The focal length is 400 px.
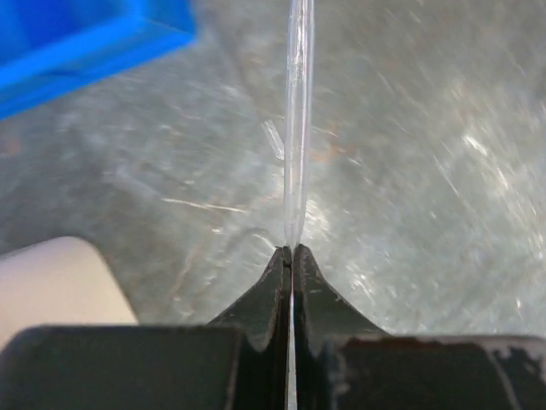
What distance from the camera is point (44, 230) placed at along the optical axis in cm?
34.7

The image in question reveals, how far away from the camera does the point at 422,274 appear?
295 mm

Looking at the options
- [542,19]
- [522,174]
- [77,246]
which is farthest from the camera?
[77,246]

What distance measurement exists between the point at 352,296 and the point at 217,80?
0.629 ft

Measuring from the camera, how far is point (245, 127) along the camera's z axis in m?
0.290

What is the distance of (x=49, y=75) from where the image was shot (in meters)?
0.253

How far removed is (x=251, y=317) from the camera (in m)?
0.084

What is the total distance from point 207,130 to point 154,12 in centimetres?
9.4

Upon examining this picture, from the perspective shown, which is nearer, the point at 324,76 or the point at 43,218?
the point at 324,76

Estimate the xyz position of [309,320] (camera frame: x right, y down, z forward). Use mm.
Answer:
(8, 24, 81)

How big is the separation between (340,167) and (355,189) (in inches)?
0.78

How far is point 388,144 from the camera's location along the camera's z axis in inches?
10.78

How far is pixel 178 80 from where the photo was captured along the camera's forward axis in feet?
0.953

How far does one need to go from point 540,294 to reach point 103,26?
1.096 feet

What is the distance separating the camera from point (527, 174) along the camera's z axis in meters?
0.261

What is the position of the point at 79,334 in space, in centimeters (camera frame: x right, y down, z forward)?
(-1.7, 1.1, 3.5)

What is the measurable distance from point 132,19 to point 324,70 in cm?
12.5

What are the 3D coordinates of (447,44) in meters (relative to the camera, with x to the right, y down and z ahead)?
(0.114, -0.105, 0.250)

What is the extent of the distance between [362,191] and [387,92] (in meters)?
0.071

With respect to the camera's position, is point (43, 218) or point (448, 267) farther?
point (43, 218)

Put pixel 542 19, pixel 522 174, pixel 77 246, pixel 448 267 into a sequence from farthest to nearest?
pixel 77 246, pixel 448 267, pixel 522 174, pixel 542 19

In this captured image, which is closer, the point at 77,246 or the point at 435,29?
the point at 435,29

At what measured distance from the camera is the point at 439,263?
11.40 inches
